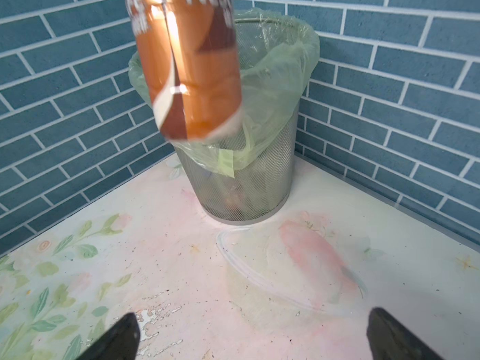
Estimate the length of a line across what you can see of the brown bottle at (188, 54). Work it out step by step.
True size ≈ 5.5 cm
Opposite edges: (141, 60), (236, 49)
Size in pixels = √((236 − 141)² + (60 − 49)²) = 96 px
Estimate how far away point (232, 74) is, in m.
0.142
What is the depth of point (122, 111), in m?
0.577
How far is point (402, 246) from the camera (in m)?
0.415
